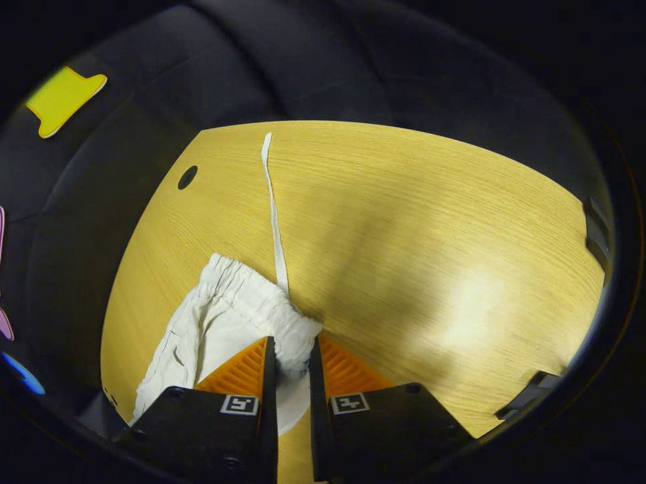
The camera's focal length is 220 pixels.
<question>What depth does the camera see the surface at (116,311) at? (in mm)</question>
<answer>278 mm.</answer>
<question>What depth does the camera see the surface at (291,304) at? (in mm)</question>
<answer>140 mm.</answer>
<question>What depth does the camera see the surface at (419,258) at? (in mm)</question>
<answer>128 mm.</answer>
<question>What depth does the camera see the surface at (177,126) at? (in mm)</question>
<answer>357 mm.</answer>
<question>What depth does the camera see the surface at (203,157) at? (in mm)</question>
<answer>320 mm.</answer>
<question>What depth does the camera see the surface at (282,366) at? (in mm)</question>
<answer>110 mm.</answer>
